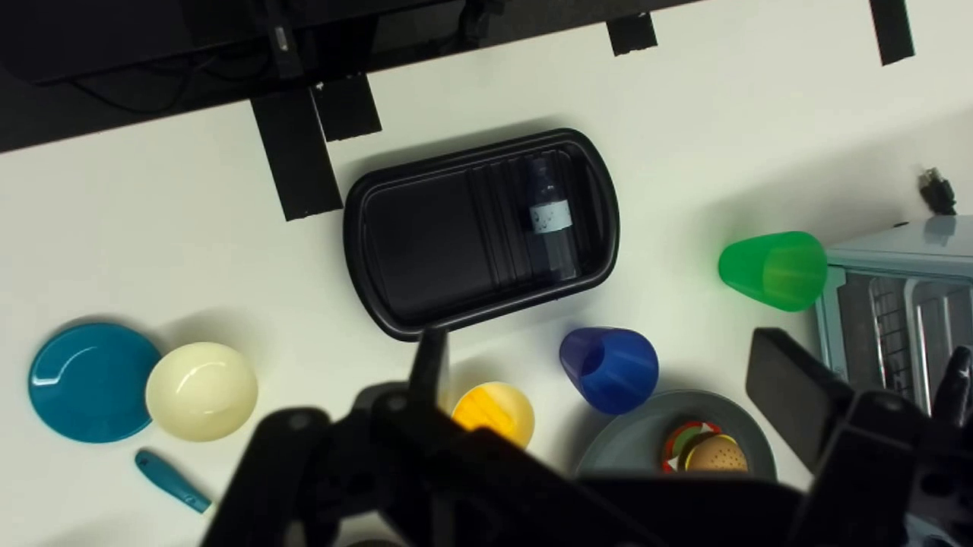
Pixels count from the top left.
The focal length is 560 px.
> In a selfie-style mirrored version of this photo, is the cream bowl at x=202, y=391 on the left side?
no
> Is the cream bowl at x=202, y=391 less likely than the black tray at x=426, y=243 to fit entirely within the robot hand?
no
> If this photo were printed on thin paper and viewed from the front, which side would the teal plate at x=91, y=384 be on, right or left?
left
